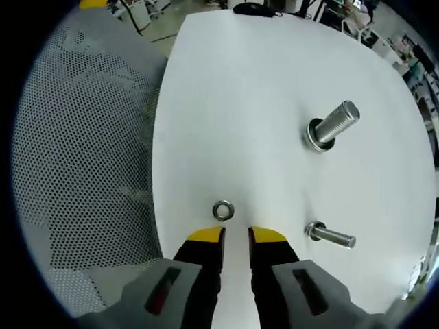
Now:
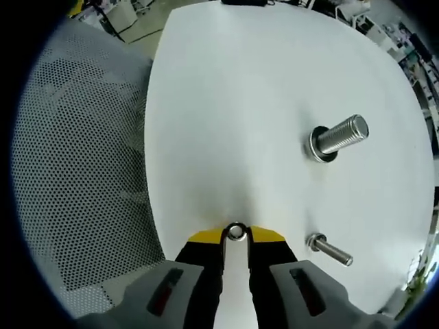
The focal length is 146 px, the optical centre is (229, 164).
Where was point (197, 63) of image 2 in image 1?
[207, 63]
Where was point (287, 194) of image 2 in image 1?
[286, 179]
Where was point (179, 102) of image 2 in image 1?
[190, 94]
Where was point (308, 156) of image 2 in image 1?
[306, 145]
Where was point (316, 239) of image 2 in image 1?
[315, 227]
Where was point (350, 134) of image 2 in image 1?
[343, 118]
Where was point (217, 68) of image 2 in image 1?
[225, 68]
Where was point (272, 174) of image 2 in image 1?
[272, 160]
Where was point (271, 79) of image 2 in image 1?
[273, 78]
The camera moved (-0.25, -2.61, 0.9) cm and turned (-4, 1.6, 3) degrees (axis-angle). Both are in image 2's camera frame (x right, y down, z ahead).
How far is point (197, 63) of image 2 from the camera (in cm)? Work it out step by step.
Same point in image 1: (207, 63)
Lens distortion: too large to triangulate
Estimated depth ~ 15.4 cm
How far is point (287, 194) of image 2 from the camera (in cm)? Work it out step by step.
Same point in image 1: (286, 179)
Lens distortion: too large to triangulate
Estimated depth ~ 13.1 cm
